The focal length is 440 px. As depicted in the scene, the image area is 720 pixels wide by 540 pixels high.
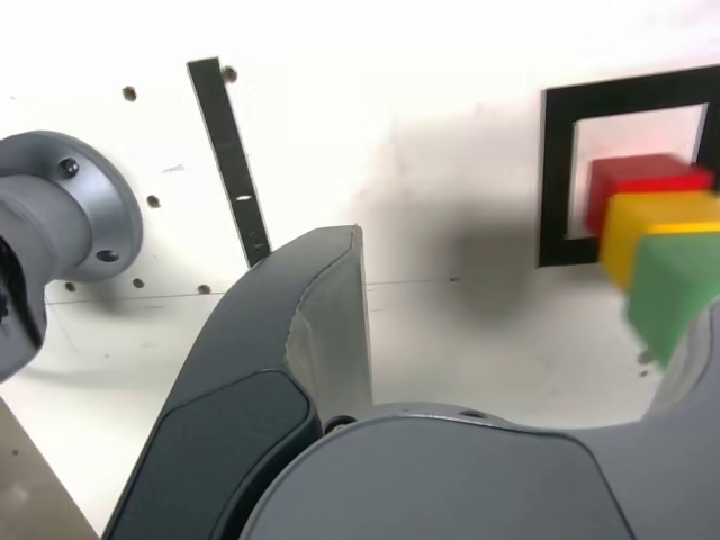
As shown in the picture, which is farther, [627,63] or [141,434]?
[141,434]

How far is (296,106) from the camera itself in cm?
24.8

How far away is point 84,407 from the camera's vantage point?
397mm

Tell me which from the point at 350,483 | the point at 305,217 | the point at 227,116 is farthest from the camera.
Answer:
the point at 305,217

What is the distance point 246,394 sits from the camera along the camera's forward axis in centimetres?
7.1

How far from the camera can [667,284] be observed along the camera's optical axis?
16.6 centimetres

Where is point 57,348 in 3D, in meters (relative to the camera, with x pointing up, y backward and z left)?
(-0.065, -0.364, 0.250)

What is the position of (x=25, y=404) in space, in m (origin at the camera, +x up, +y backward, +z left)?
(-0.125, -0.405, 0.309)

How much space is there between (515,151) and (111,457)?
0.454 metres

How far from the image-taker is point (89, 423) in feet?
1.340

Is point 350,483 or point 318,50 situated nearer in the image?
point 350,483

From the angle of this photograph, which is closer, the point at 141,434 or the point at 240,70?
the point at 240,70

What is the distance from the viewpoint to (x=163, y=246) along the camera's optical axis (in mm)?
303

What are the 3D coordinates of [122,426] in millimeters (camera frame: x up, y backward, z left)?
(-145, -404, 218)

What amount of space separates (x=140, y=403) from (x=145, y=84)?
27.0 cm

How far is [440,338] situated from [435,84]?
167 mm

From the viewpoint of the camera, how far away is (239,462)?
6.2 cm

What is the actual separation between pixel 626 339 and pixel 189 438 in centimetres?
30.8

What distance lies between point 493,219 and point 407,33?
0.377 ft

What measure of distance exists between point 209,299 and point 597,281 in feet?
0.867

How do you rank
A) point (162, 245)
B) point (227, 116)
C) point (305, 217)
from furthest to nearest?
point (162, 245), point (305, 217), point (227, 116)

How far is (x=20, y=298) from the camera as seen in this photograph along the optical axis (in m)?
0.236

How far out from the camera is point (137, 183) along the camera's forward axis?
283 mm
